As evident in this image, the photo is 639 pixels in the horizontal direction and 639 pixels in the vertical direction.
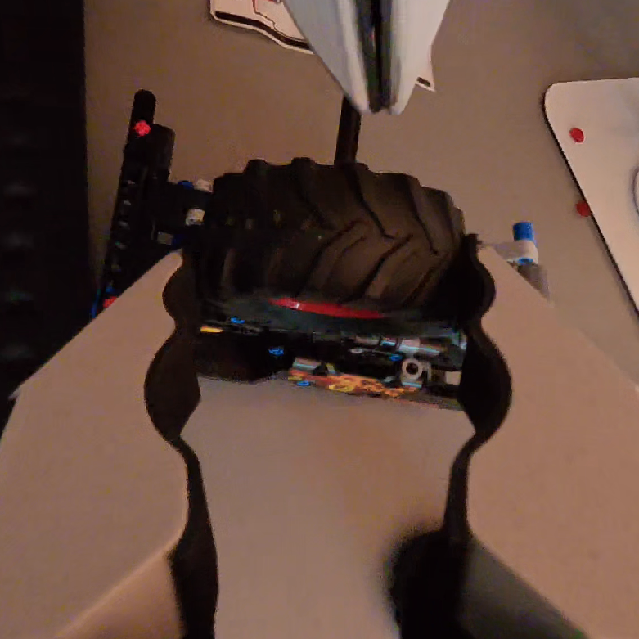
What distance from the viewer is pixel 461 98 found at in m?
0.412

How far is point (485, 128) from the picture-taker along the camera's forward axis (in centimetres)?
41.3

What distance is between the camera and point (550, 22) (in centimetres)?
48.6

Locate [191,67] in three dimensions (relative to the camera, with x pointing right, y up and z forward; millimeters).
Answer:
(-62, 126, 329)

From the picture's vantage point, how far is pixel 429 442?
0.319 m

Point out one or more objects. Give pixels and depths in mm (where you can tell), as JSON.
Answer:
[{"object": "thin dark axle", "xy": [344, 137], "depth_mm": 221}, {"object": "grey table", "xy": [548, 6], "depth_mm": 491}, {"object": "partly built lego truck", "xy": [331, 345]}]

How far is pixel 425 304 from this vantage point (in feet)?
0.395

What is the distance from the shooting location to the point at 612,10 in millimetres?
531

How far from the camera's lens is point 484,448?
83 millimetres

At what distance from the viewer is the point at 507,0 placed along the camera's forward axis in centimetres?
47.1
